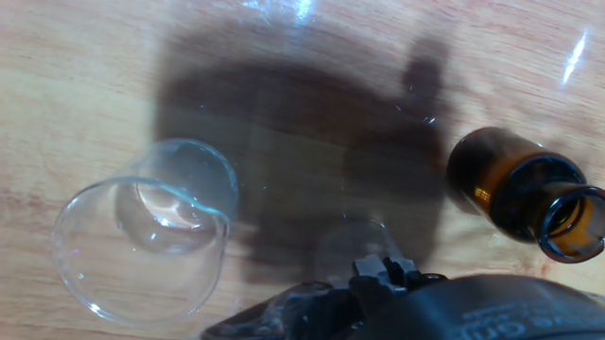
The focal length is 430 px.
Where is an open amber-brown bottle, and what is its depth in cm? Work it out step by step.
Pixel: (523, 193)
Opposite edges: (509, 236), (553, 152)
Span in pixels = √((553 − 509)² + (236 − 152)²) = 95 px
True span ≈ 5.2 cm
Distance from the camera = focal length × true span / span in pixels = 430 × 5.2 / 95 = 23.5 cm
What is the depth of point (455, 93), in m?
0.292
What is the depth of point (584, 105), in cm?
30.1
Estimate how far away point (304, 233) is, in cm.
31.8
